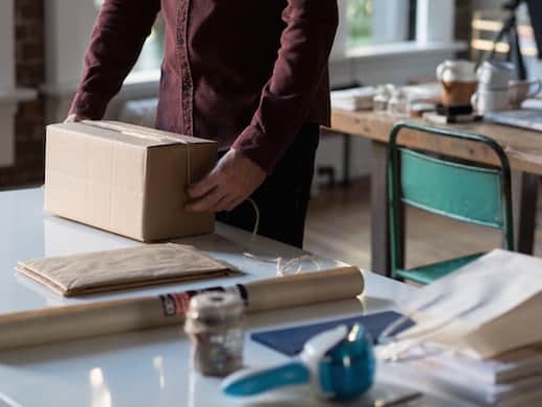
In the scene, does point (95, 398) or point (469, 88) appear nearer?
point (95, 398)

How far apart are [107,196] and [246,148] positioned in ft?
0.86

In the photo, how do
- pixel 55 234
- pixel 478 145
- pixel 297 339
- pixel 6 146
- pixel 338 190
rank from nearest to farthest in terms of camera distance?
pixel 297 339 → pixel 55 234 → pixel 478 145 → pixel 6 146 → pixel 338 190

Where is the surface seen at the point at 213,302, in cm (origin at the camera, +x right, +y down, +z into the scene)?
(-7, 12, 154)

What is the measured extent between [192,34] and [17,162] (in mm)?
2744

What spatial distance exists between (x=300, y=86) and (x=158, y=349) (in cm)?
74

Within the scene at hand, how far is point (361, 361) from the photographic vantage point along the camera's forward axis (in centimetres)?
143

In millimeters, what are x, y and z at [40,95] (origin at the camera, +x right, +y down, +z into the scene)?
(-931, -435, 5007)

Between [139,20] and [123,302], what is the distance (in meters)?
1.14

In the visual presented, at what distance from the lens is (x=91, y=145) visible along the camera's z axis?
2234mm

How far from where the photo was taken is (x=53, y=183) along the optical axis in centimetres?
233

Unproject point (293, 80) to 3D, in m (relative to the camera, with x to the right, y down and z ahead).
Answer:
(0.04, -0.22, 2.25)

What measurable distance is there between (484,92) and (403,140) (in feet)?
0.98

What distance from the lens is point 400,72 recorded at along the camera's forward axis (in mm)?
6348

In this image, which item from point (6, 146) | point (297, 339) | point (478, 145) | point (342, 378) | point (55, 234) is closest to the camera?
point (342, 378)

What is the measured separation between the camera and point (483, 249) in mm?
5118

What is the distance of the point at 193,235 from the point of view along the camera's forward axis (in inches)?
88.3

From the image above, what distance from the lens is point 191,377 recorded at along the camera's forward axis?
1567 millimetres

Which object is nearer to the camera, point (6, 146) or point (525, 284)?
point (525, 284)

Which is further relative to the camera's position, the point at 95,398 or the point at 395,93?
the point at 395,93

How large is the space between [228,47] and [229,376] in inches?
41.6

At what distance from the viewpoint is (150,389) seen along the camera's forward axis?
152 centimetres

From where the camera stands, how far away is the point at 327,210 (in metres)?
5.67
